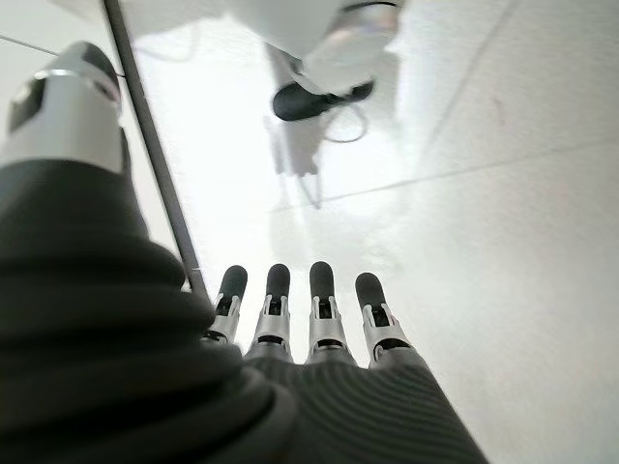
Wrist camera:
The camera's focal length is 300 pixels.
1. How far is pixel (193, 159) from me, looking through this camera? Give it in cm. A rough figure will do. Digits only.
57
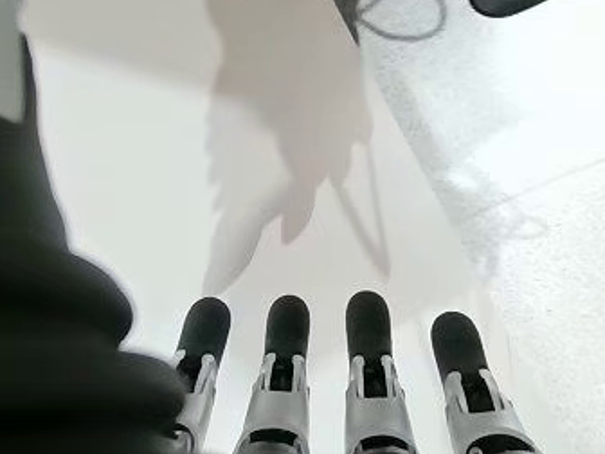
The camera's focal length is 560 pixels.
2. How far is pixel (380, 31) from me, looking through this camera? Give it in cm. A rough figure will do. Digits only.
54
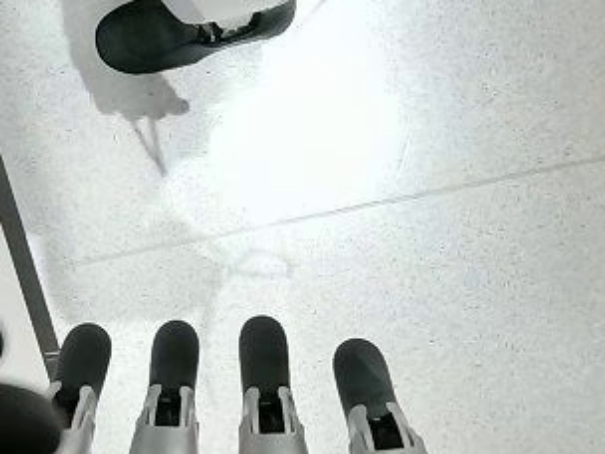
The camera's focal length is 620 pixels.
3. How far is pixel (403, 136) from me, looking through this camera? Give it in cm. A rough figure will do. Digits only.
57
